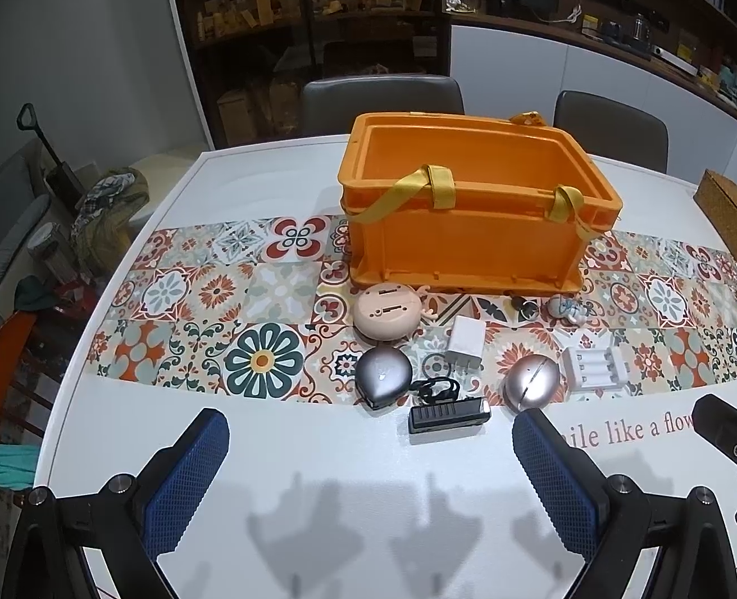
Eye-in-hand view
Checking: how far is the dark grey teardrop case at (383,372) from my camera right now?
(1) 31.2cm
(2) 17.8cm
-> 1
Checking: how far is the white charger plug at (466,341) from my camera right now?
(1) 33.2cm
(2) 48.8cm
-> 1
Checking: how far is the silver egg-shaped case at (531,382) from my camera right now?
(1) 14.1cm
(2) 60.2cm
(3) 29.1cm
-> 3
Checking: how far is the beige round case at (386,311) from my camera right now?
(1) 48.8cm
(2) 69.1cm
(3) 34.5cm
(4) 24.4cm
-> 3
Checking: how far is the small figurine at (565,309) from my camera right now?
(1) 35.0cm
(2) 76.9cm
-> 1
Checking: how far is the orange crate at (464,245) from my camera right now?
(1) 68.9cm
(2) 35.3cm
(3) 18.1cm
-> 2
